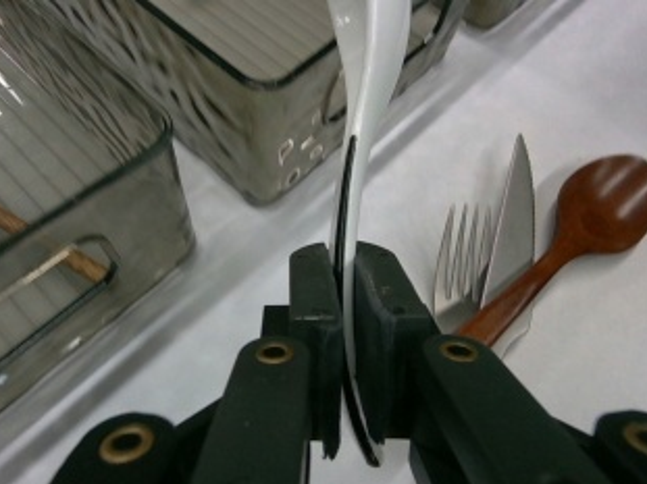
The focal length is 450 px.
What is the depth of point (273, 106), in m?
0.145
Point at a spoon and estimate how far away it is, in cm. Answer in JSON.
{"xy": [612, 192], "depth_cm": 19.9}
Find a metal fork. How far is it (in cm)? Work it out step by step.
Position in the image: (464, 248)
Edge pixels: (437, 265), (484, 274)
Apparent span = √((484 − 437)² + (274 − 265)²) = 48 px
Actual span ≈ 2.0 cm
Distance from the camera = focal length × actual span ÷ apparent span = 450 × 2.0 ÷ 48 = 18.8 cm
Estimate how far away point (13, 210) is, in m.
0.194
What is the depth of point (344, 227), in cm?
8.7
